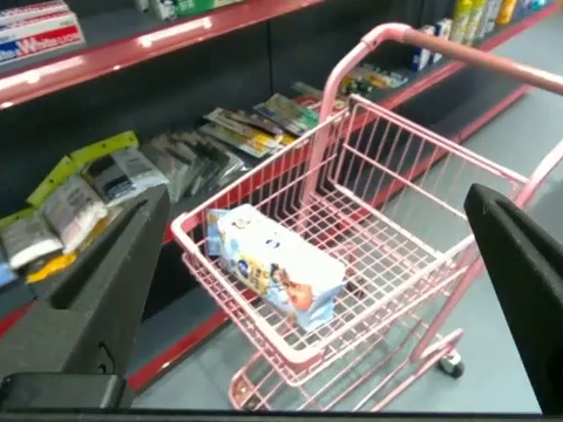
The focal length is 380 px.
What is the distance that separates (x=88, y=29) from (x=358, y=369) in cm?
113.0

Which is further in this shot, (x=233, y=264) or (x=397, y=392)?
(x=397, y=392)

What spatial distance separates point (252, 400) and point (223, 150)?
0.729 m

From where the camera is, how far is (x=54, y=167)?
96.7 centimetres

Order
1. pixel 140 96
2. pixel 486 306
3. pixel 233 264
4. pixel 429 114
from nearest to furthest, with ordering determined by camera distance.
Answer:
pixel 233 264 < pixel 140 96 < pixel 486 306 < pixel 429 114

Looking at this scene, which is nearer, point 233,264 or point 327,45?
point 233,264

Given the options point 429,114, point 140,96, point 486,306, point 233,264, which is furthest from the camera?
point 429,114

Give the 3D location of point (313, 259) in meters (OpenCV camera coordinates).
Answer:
(0.048, 0.075, 0.586)

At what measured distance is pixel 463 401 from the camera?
1.143 m

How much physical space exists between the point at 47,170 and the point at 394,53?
125.7cm

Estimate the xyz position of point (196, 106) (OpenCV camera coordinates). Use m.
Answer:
(-0.257, -0.315, 1.164)

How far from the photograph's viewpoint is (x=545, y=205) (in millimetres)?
1639

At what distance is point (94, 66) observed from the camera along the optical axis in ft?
2.082

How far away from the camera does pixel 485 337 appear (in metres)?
1.265

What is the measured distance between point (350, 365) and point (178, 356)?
1.684ft

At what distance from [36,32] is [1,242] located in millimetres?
506

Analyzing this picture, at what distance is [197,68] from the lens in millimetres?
1106

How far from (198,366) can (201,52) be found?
3.082ft

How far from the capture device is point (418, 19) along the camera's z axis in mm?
1661

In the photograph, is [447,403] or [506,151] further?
[506,151]

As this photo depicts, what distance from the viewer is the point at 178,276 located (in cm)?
123.2

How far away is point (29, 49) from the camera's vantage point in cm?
59.7

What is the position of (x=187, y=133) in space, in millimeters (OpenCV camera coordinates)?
(-276, -225, 1125)
